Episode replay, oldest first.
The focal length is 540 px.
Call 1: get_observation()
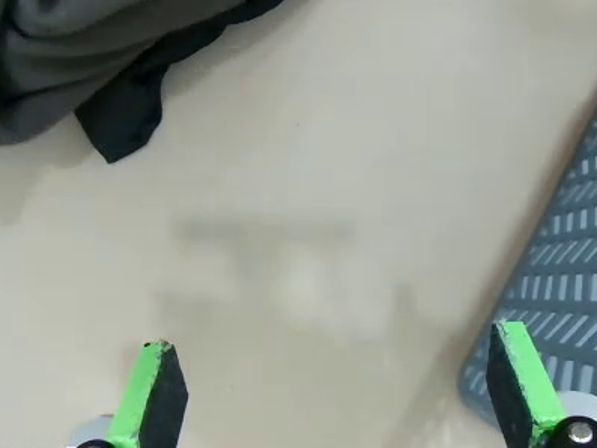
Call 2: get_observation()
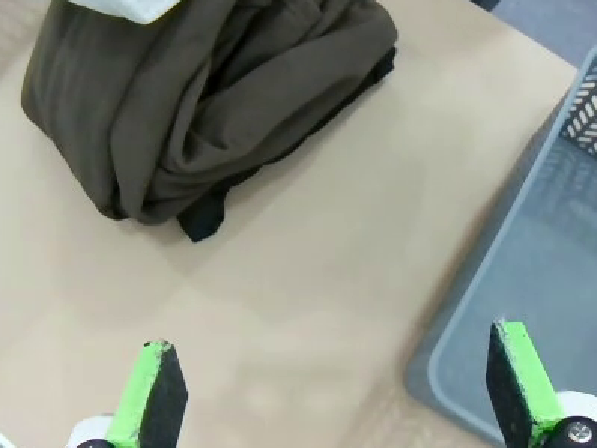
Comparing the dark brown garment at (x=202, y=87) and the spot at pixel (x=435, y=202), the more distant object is the spot at pixel (x=435, y=202).
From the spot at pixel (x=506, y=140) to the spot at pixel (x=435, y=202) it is 9.8cm.
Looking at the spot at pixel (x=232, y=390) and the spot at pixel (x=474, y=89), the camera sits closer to the spot at pixel (x=232, y=390).
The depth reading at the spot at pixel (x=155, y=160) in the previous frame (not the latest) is 24.9cm.
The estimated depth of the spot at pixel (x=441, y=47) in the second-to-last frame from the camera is 26.6cm.
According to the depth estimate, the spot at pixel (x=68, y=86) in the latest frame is 36.4cm from the camera.
